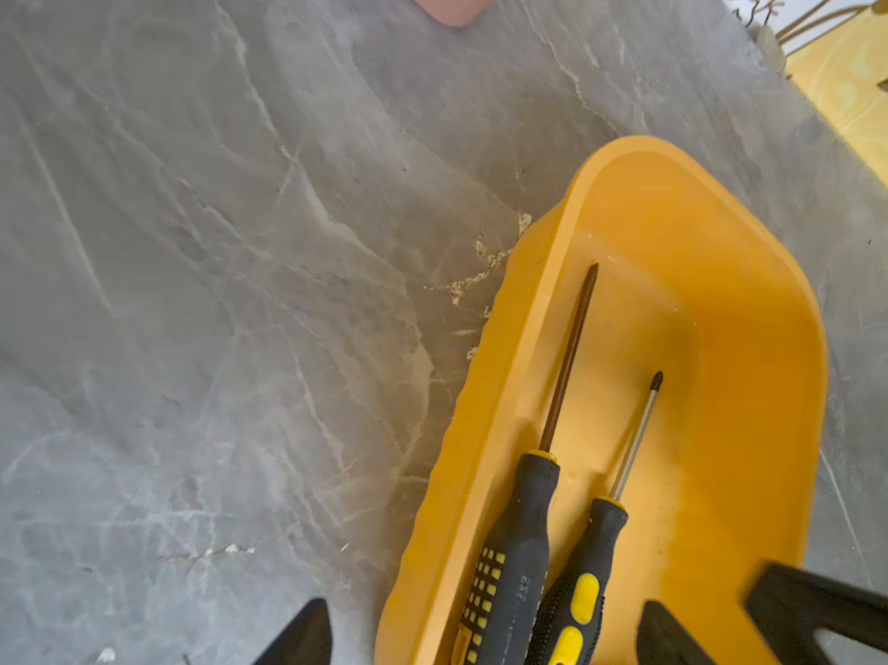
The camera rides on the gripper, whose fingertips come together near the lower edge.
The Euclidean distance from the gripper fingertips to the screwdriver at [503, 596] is 4 inches.
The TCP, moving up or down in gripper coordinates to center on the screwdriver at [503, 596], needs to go 3 inches down.
